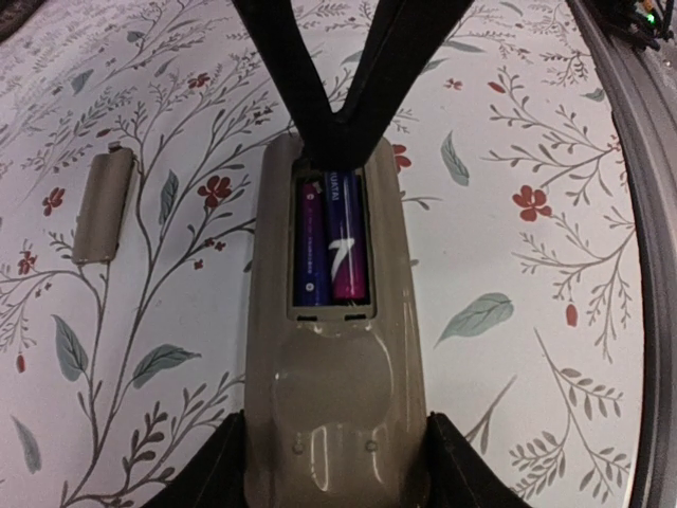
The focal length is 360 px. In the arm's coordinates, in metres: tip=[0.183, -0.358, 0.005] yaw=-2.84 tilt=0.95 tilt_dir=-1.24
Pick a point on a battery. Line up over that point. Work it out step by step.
Battery: pixel (342, 185)
Where the gripper would land: (336, 431)
Gap right in the image ≈ 0.002 m
Gap up in the image ≈ 0.071 m
Image right, in the arm's axes = (cos(yaw), sin(yaw)) = (cos(-2.84), sin(-2.84)) = (-0.955, -0.297)
Image up, in the arm's axes = (-sin(yaw), cos(yaw)) = (0.297, -0.955)
Move = gap right × image right + gap up × image up = 0.002 × (-0.955, -0.297) + 0.071 × (0.297, -0.955) = (0.019, -0.068) m
New position = tip + move = (0.183, -0.358) + (0.019, -0.068) = (0.202, -0.426) m
Distance to move = √(0.019² + (-0.068)²) = 0.071 m
Lined up before the move (within 0.02 m)? 0.071 ≥ 0.02, so no
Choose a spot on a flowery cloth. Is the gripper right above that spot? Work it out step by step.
Flowery cloth: pixel (123, 351)
Where the gripper would land: (336, 431)
Gap right in the image ≈ -0.076 m
Gap up in the image ≈ 0.021 m
Image right, in the arm's axes = (cos(yaw), sin(yaw)) = (cos(-2.84), sin(-2.84)) = (-0.955, -0.297)
Image up, in the arm's axes = (-sin(yaw), cos(yaw)) = (0.297, -0.955)
Move = gap right × image right + gap up × image up = -0.076 × (-0.955, -0.297) + 0.021 × (0.297, -0.955) = (0.079, 0.003) m
New position = tip + move = (0.183, -0.358) + (0.079, 0.003) = (0.262, -0.355) m
Distance to move = √(0.079² + 0.003²) = 0.079 m
Lined up (within 0.02 m)? 0.079 ≥ 0.02, so no
